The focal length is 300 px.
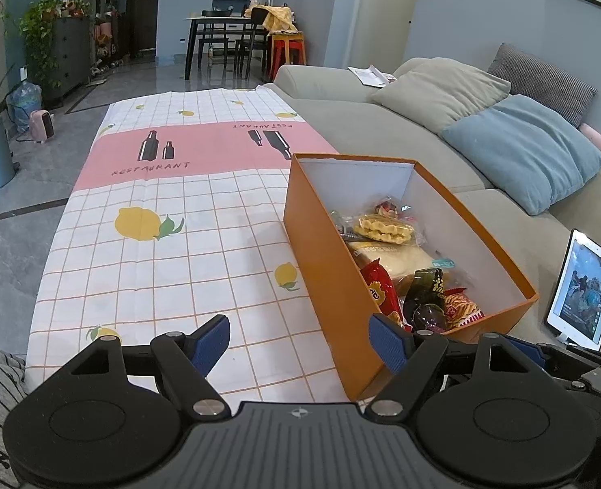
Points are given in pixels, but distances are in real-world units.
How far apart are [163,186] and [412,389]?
51.6cm

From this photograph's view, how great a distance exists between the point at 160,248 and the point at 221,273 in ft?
0.314

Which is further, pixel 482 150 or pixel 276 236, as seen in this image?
pixel 482 150

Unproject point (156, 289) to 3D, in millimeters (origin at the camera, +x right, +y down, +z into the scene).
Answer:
(-171, 53, 329)

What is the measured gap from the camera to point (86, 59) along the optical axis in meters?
2.417

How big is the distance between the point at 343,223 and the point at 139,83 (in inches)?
128.91

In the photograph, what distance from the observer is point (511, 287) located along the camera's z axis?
0.287 metres

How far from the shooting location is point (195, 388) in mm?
67

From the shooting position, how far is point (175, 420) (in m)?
0.053

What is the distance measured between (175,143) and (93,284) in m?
0.412

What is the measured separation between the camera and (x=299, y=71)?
1141 millimetres

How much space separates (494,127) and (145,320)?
983mm

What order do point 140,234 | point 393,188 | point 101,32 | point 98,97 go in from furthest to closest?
point 101,32 > point 98,97 > point 393,188 > point 140,234

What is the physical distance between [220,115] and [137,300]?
63.7 centimetres

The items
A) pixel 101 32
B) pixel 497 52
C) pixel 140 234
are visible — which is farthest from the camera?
pixel 101 32

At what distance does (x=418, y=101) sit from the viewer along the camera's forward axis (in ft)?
3.125

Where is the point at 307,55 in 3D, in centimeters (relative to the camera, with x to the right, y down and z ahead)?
(7.0, -185.6, 257.7)

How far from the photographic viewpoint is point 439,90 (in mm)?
937

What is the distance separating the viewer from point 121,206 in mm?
431

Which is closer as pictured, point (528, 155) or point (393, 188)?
point (393, 188)

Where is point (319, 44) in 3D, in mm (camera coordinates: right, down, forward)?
(180, -1833, 2346)

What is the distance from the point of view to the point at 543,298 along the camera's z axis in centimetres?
39.1

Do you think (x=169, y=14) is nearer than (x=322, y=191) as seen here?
No
